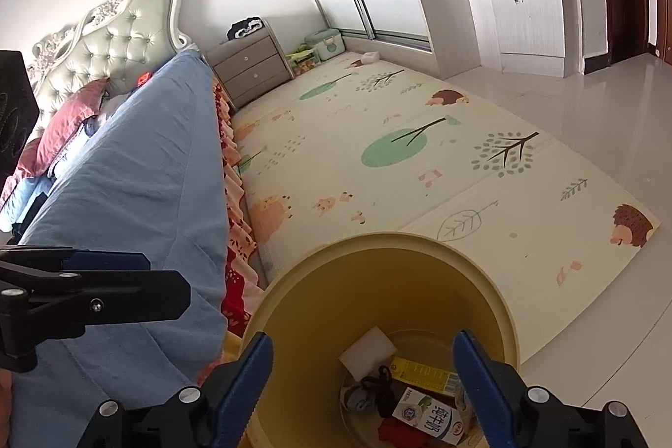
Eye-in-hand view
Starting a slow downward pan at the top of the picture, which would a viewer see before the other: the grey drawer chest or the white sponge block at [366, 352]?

the grey drawer chest

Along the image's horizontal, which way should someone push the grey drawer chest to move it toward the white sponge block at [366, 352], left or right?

right

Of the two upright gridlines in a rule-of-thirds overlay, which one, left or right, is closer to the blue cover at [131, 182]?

left

